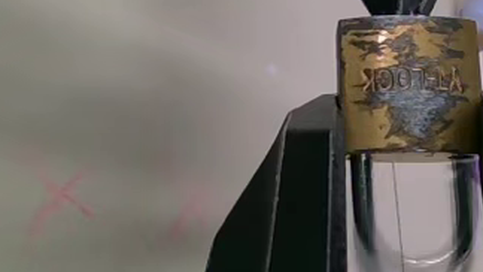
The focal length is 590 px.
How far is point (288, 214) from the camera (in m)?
0.07
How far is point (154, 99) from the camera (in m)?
0.23
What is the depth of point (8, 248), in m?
0.17
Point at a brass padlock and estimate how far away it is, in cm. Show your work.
Position in the image: (407, 75)
Edges: (339, 85), (479, 85)
Size in the image = 479 − 339 = 140 px
True size ≈ 2.3 cm
Distance = focal length × true size / size in the image = 590 × 2.3 / 140 = 9.7 cm
